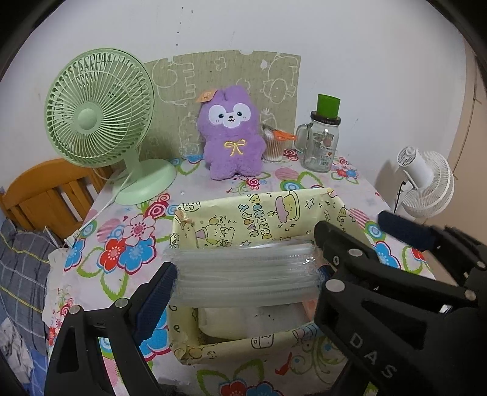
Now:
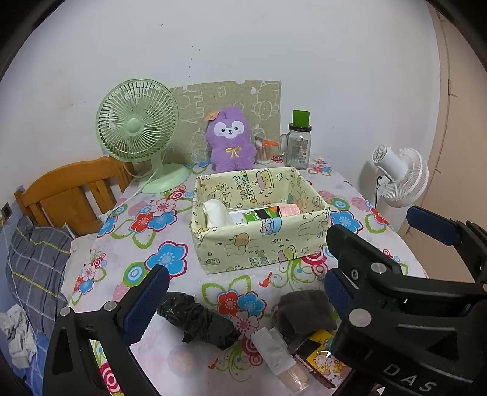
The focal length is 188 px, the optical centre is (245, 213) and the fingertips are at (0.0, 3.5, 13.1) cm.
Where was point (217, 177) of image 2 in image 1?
[211, 207]
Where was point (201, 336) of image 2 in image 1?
out of view
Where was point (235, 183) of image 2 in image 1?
[241, 215]
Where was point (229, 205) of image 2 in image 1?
[231, 243]
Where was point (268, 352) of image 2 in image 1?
out of view
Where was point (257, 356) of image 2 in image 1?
out of view
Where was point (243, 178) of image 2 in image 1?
[255, 208]
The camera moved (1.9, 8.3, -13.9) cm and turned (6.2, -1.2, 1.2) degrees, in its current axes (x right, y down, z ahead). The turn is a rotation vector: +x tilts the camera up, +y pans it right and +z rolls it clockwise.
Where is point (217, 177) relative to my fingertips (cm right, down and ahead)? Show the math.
In image 1: (211, 207)
Lens distortion: small
Corrected for the turn = (211, 207) rotated by (-6.2, 1.2, -1.2) degrees = (215, 228)
Disparity in y = 228 − 177 = 51 px
Pixels from centre = 228 − 213 = 15 px
Depth = (focal length × move down − pixels from centre × move ahead) ÷ disparity = (188 × 8.3 − 15 × (-13.9)) ÷ 51 = (1560.4 − (-208.5)) ÷ 51 = 1768.9 ÷ 51 = 34.7 cm
Right of the camera = (x − centre x) × depth ÷ focal length = (217 − 245) × 34.7 ÷ 188 = -5.2 cm
Down from the camera = (y − centre y) × depth ÷ focal length = (177 − 213) × 34.7 ÷ 188 = -6.6 cm
From the fingertips = (right, down, depth) − fingertips = (-5.2, -6.6, 34.7) − (0.0, 3.5, 13.1) = (-5.2, -10.1, 21.6) cm
Between the fingers? no
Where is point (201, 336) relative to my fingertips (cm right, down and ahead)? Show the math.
In image 1: out of view, so can't triangulate
Depth by eye ≈ 18.7 cm
Right of the camera ≈ -5.4 cm
Down from the camera ≈ 14.9 cm
From the fingertips = (right, down, depth) − fingertips = (-5.4, 14.9, 18.7) − (0.0, 3.5, 13.1) = (-5.4, 11.4, 5.6) cm
Between the fingers? no
